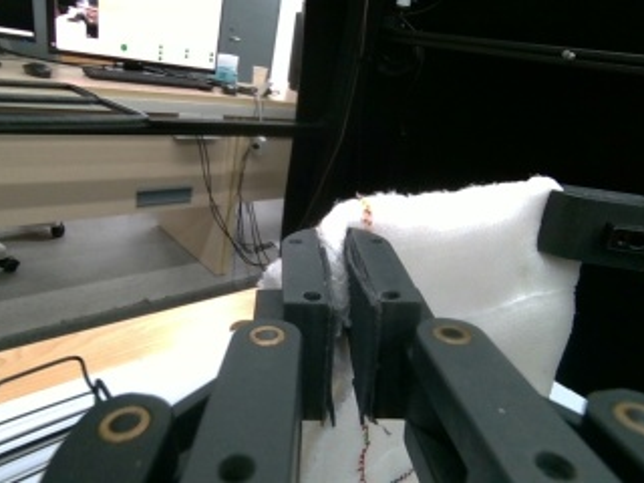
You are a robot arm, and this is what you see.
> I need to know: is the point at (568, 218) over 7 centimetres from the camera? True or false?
True
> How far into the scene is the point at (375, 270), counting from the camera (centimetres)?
8.9 centimetres
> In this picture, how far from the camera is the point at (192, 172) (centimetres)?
155.5 centimetres
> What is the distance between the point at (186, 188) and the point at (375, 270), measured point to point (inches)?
62.0 inches
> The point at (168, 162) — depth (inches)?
58.1 inches
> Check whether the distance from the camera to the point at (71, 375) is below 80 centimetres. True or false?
True
